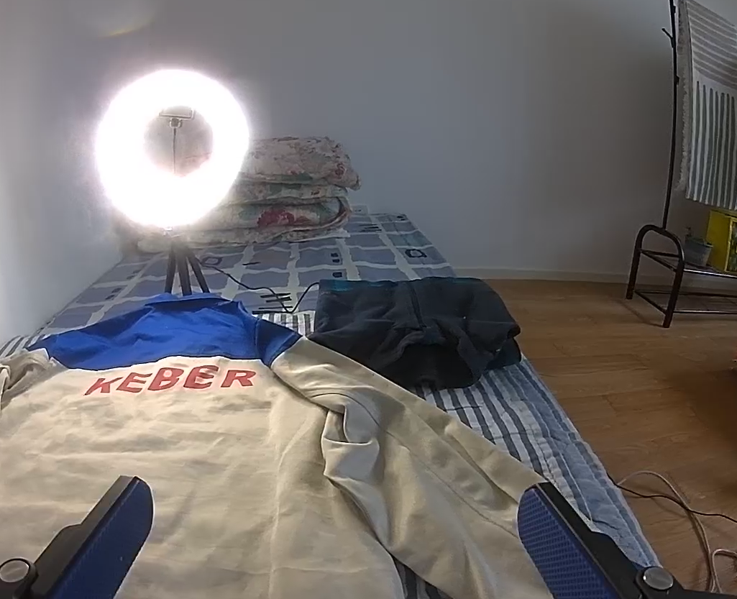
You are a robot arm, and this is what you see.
<question>If I'm looking through this camera, how far away is the spot at pixel (144, 106)? (in meters)</question>
<answer>Close to 0.73m.</answer>
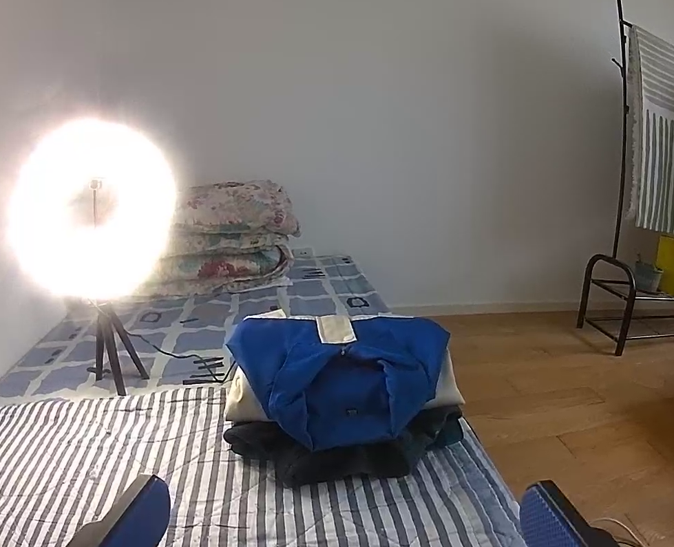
<question>If I'm looking through this camera, how far away is the spot at pixel (403, 203)? (in meters)</question>
<answer>Close to 1.78m.</answer>
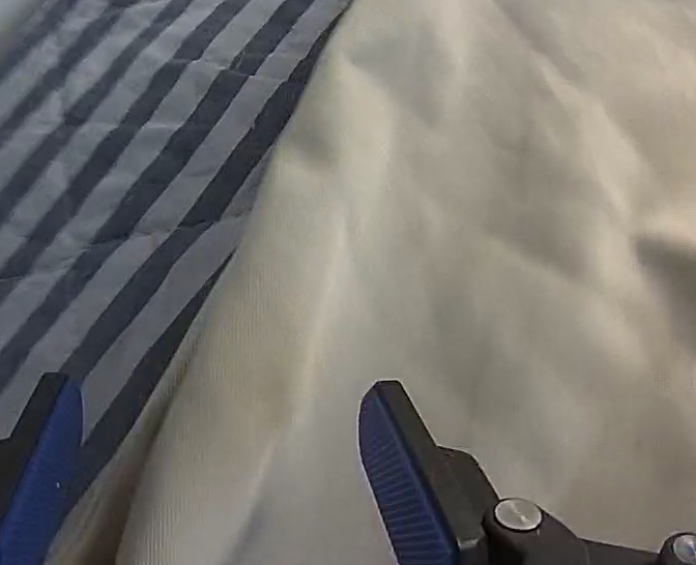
<question>If I'm looking through this camera, how far away is the spot at pixel (445, 85)? (in meters)</question>
<answer>Close to 0.15m.</answer>
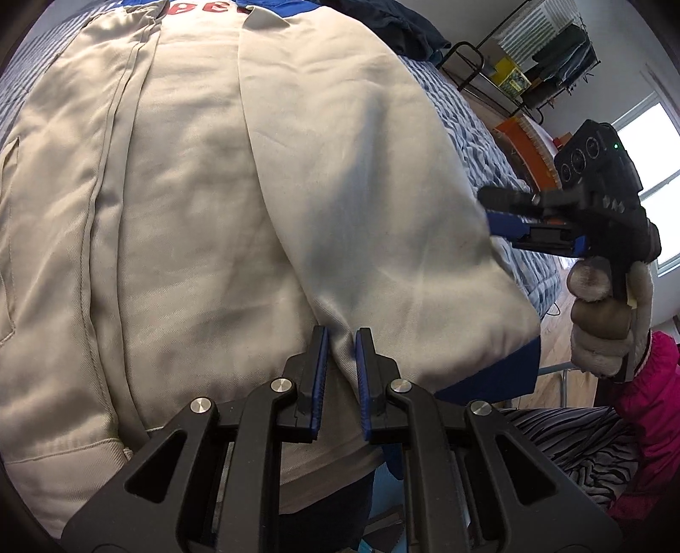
<question>If I'm looking through this camera, how far away is the spot at pixel (354, 359)? (in meters)</question>
<answer>Close to 0.12m.</answer>
